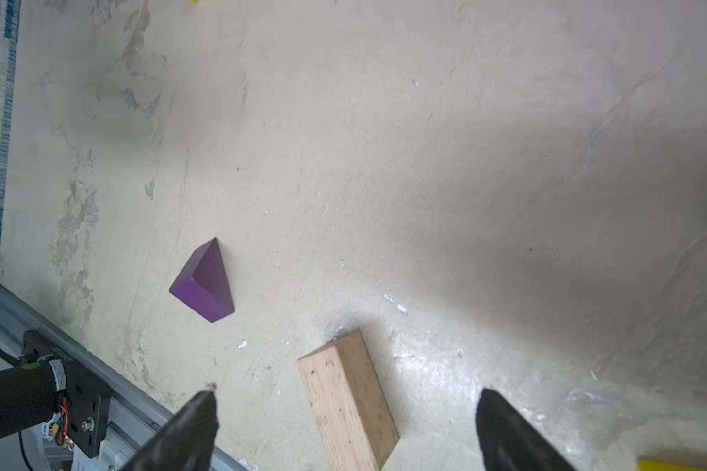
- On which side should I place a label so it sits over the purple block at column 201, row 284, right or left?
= left
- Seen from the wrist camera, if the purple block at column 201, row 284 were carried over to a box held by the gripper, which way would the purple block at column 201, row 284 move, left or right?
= right
